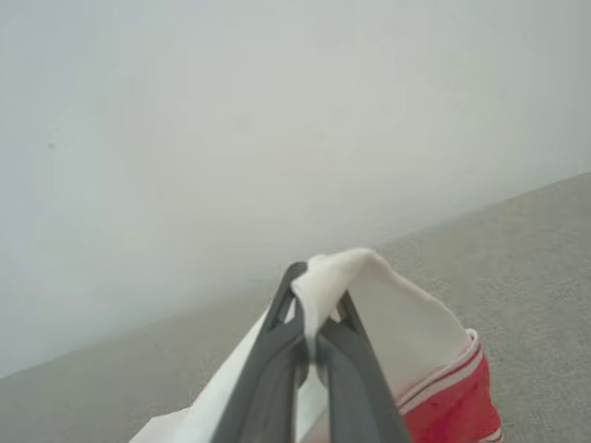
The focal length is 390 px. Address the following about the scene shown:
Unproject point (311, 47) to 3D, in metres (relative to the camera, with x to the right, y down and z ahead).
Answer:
(0.021, -0.217, 0.506)

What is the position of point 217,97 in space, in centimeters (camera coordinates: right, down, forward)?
(-10.2, -16.4, 54.0)

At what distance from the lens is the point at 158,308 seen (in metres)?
0.70

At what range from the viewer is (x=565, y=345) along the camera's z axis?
26.0 centimetres

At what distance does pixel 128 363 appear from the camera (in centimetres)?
49.5

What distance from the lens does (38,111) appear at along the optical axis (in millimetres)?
567

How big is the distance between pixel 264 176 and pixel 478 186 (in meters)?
0.32

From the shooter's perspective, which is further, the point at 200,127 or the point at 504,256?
the point at 200,127

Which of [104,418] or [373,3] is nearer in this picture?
[104,418]

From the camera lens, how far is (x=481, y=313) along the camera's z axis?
12.62 inches

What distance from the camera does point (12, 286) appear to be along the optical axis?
2.297 ft

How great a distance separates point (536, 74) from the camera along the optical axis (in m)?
0.49

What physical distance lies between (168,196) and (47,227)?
0.700 ft

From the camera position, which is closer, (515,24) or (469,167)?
(515,24)

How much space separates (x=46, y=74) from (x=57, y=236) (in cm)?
24.8

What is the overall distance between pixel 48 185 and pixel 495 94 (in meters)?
0.66

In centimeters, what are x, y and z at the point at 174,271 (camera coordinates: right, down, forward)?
(-20.3, 8.4, 66.2)

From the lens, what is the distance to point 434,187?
22.34 inches

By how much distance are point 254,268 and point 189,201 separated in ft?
0.49

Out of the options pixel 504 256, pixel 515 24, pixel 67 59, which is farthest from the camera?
pixel 67 59

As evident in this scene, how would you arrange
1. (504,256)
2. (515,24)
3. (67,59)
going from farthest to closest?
(67,59) → (515,24) → (504,256)

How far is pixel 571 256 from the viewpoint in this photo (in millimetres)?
342

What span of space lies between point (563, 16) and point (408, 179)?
0.884 feet
